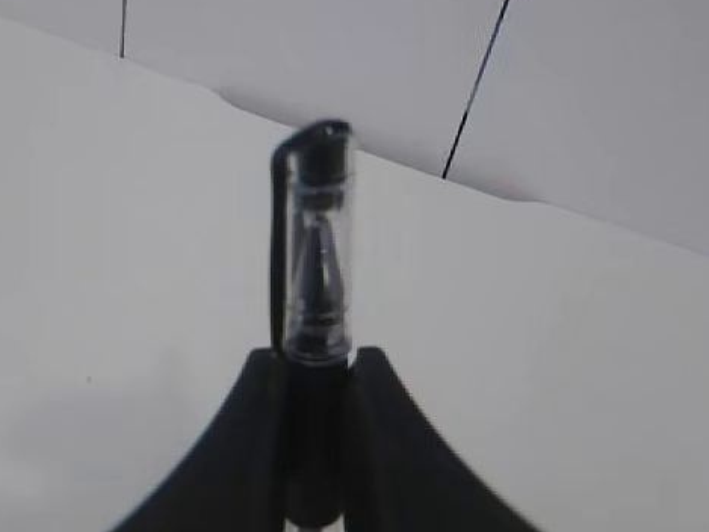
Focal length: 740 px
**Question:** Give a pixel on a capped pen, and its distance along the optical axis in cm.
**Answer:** (316, 251), 10.6 cm

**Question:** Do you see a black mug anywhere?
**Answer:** No

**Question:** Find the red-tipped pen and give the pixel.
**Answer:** Not in frame

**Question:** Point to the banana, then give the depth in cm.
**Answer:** No banana visible

